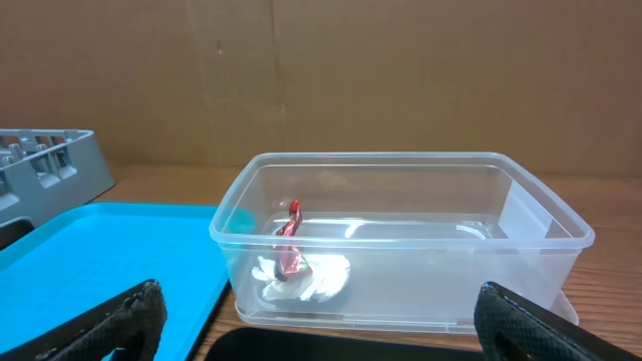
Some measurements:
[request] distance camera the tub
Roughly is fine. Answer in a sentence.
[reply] Its depth is about 25 cm.
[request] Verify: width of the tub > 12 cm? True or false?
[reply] true
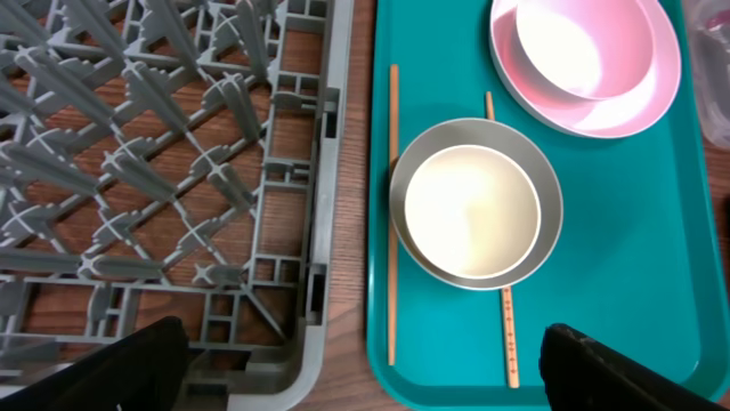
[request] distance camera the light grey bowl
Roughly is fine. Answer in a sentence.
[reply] Its depth is about 25 cm.
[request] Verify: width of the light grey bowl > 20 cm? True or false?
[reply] false
